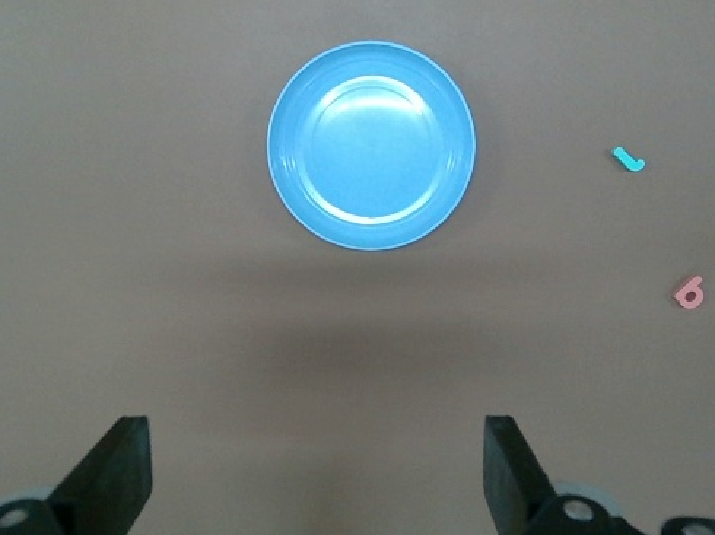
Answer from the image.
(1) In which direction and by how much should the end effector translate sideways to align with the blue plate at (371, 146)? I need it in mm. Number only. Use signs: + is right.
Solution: +26
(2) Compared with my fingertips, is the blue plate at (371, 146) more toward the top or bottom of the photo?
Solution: top
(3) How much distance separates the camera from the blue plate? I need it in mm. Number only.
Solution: 553
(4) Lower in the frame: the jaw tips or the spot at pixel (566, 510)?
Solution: the spot at pixel (566, 510)
